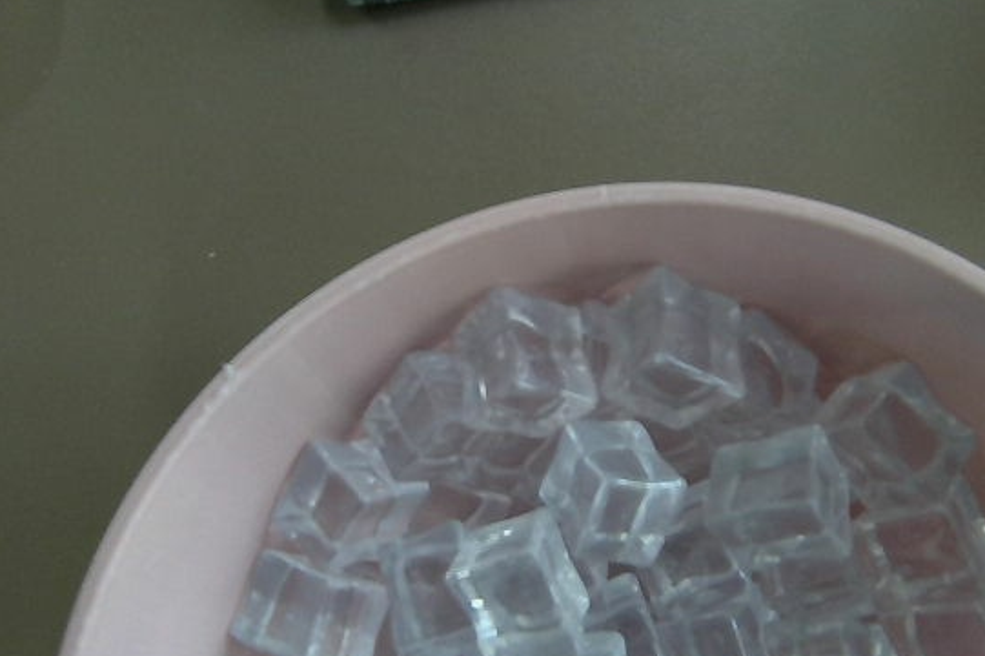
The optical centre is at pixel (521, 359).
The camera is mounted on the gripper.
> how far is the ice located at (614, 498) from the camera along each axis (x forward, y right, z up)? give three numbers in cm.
(17.5, 1.9, -2.9)
